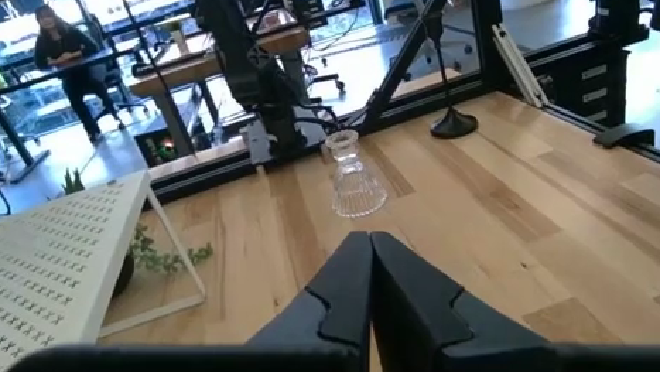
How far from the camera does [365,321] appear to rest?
0.07m

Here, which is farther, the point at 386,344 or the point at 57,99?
the point at 57,99

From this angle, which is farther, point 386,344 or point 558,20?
point 558,20

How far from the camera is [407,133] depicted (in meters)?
0.72

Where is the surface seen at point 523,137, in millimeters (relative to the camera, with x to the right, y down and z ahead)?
(259, -65, 610)

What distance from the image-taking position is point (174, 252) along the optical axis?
0.60 m

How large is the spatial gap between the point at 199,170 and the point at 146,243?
0.742ft

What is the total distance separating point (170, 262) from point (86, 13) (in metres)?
3.75

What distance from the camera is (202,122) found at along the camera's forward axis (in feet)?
9.44

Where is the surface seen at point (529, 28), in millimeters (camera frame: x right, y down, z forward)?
(1467, -1157, 3332)

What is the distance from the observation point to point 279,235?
57.2 centimetres

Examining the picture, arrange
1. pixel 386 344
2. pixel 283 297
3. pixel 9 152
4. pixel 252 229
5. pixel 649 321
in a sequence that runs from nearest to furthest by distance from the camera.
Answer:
pixel 386 344 → pixel 649 321 → pixel 283 297 → pixel 252 229 → pixel 9 152

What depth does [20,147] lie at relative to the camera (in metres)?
3.67

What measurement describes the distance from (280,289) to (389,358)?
405 mm

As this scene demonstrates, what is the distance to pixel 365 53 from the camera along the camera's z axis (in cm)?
383.5

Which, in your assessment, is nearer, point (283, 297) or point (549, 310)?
point (549, 310)

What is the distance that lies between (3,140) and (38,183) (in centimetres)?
63.6

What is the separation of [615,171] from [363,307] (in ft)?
1.70

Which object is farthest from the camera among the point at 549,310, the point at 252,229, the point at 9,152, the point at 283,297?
the point at 9,152

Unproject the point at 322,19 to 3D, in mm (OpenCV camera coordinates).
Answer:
(-34, -806, 2191)

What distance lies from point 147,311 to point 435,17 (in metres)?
0.55

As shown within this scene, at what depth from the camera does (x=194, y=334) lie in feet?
1.49

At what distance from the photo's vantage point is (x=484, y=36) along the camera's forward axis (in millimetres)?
727
